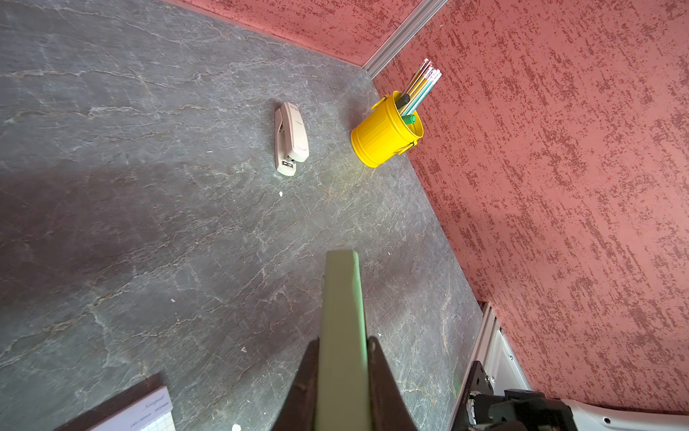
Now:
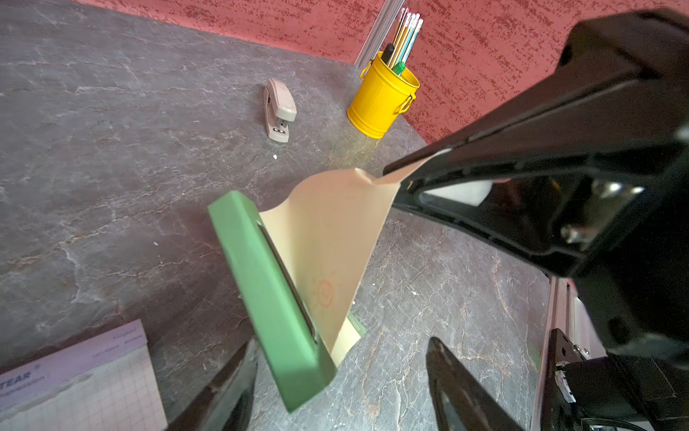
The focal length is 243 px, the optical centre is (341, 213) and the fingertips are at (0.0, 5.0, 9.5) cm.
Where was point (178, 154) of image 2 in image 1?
[192, 195]
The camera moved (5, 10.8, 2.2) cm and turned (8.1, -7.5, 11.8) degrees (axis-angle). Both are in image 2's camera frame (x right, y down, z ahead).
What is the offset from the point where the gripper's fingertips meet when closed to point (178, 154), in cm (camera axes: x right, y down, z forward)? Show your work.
Same point in image 1: (192, 195)
Lens distortion: small
Corrected for the turn = (192, 195) rotated by (-8.1, 7.5, -11.8) degrees = (235, 255)
Disparity in y = 255 - 154 = 101 px
Pixels from centre = 255 - 213 = 42 px
Depth = (focal length · move down - pixels from centre · move ahead) / disparity = (243 · 10.8 - 42 · 2.2) / 101 = (2624.4 - 92.4) / 101 = 2532 / 101 = 25.1 cm
Right of the camera ≈ -17.0 cm
Down from the camera ≈ -5.7 cm
From the fingertips = (right, down, depth) - fingertips = (-17.0, -5.7, 25.1) - (0.0, 5.0, 9.5) = (-17.0, -10.7, 15.6) cm
If I closed now, would that point be between the fingertips? no
